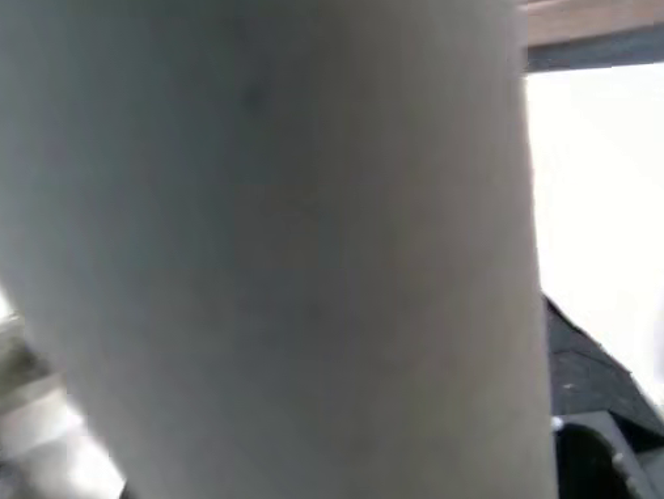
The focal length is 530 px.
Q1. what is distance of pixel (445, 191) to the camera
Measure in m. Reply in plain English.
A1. It's about 0.05 metres away.

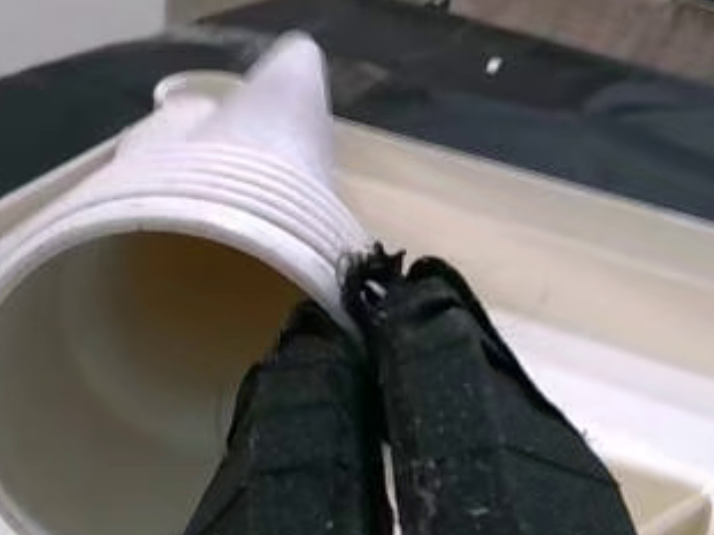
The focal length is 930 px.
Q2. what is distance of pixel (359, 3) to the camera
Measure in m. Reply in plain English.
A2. It's about 0.77 metres away.

